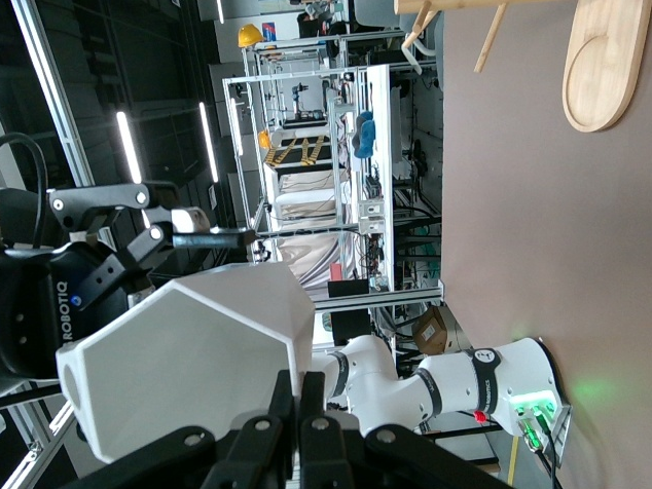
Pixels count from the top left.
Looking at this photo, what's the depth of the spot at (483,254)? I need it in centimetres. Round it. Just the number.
105
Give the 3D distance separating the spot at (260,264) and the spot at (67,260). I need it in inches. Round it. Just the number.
6
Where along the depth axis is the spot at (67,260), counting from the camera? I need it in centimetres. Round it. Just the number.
25
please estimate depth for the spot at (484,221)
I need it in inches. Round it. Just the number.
40
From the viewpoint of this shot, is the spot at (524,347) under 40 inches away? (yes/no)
yes
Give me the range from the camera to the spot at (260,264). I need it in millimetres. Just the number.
190
